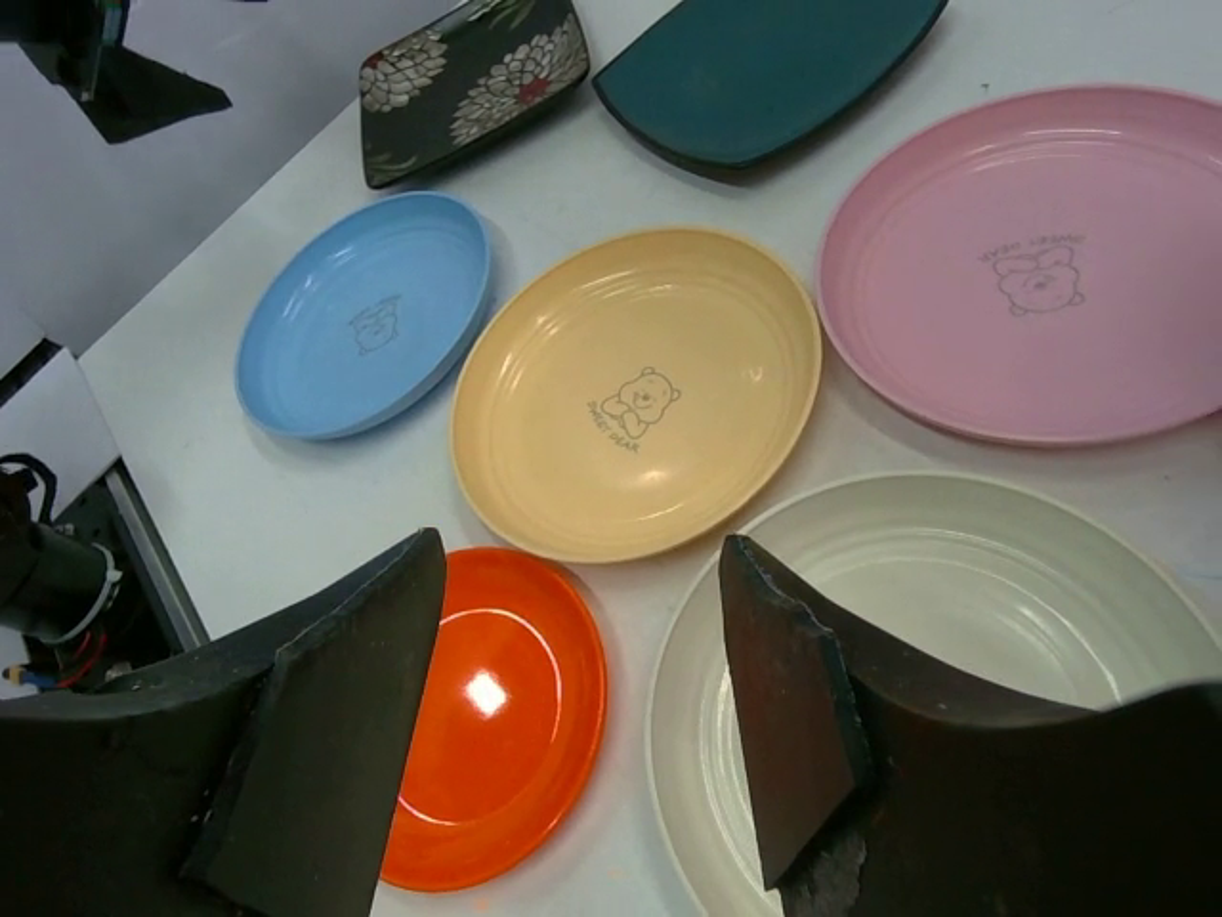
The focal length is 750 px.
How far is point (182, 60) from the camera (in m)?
0.620
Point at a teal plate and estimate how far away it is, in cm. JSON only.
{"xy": [728, 81], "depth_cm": 47.4}
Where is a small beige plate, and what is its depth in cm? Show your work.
Position in the image: (634, 396)
Endpoints: (478, 511), (795, 278)
Size in pixels = √((795 - 478)² + (511 - 278)²) = 393 px
Real size ≈ 19.6 cm
Depth = focal length · real size / size in pixels = 750 · 19.6 / 393 = 37.4 cm
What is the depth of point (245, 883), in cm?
7.4
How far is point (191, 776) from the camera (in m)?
0.062
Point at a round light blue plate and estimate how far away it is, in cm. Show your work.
Position in the image: (379, 304)
Endpoints: (261, 424), (472, 212)
Size in pixels = √((472 - 261)² + (424 - 212)²) = 299 px
Real size ≈ 19.8 cm
Depth = focal length · real size / size in pixels = 750 · 19.8 / 299 = 49.7 cm
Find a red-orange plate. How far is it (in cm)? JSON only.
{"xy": [506, 736], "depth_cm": 33.4}
